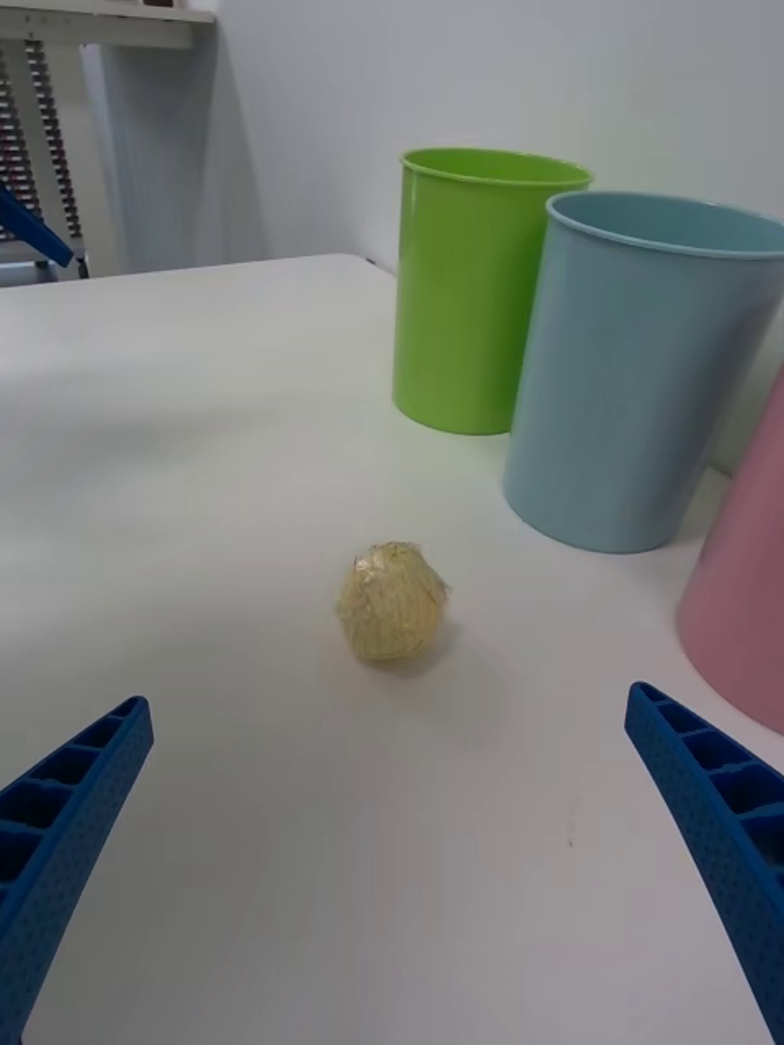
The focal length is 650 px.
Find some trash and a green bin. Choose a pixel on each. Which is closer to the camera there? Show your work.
Trash: at (394, 603), depth ≈ 34.6 cm
Green bin: at (474, 291), depth ≈ 52.7 cm
Depths: 34.6 < 52.7
Answer: trash
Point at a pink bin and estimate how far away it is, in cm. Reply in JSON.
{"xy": [747, 608], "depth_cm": 34.8}
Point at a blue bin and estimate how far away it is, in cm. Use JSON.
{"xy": [642, 371], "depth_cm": 38.4}
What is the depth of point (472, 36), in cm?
70.5
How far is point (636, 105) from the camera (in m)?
0.553
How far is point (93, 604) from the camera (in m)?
0.403
